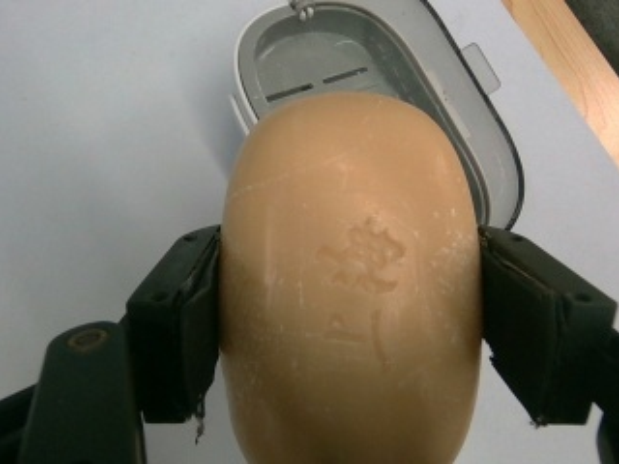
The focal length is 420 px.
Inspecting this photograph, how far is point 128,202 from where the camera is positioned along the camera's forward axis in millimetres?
191

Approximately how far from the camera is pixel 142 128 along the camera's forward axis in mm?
197

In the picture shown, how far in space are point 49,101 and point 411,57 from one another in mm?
164

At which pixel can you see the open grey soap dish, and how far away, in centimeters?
(469, 116), 16.5 centimeters

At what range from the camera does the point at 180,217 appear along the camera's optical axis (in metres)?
0.19

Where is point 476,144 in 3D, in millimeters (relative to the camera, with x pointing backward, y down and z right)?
(-168, -35, 67)

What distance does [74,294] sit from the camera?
0.596 feet

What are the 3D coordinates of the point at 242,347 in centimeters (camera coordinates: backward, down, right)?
(-8.1, 2.2, -1.3)

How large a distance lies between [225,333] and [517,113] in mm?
213

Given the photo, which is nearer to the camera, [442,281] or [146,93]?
[442,281]

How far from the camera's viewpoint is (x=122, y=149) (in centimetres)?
19.4

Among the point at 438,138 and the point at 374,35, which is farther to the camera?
the point at 374,35

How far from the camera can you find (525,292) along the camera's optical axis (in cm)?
7.6

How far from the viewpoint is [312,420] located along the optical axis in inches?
2.93

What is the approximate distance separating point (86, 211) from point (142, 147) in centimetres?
3.8

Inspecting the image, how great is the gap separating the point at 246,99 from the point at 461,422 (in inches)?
4.71

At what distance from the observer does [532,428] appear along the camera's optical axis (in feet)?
0.67

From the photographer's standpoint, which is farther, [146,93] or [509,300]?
[146,93]
